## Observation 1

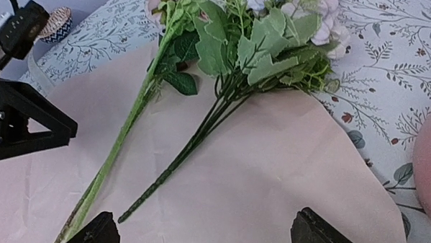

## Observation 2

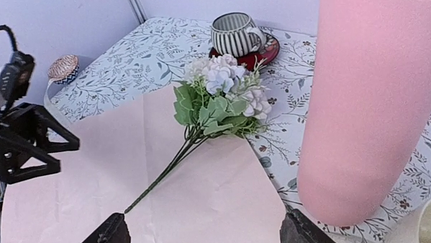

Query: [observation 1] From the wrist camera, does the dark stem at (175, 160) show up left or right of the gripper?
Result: Left
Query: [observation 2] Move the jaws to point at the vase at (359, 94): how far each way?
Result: Right 0.088 m, up 0.039 m
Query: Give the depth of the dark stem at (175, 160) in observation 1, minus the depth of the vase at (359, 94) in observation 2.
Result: 0.102 m
